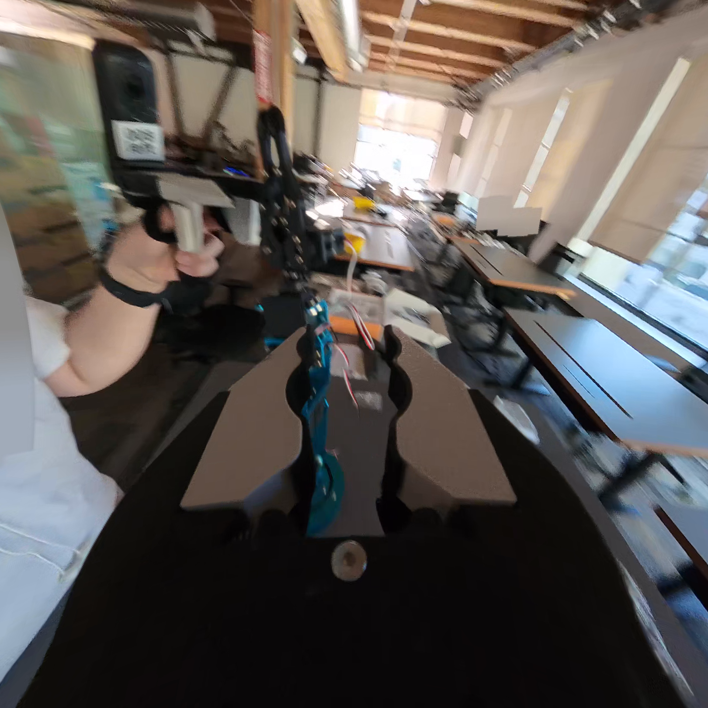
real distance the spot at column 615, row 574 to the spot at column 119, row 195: 13.7 ft
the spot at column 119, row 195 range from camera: 9.9 ft
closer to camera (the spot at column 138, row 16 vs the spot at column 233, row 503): the spot at column 233, row 503
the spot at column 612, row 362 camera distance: 5.8 ft
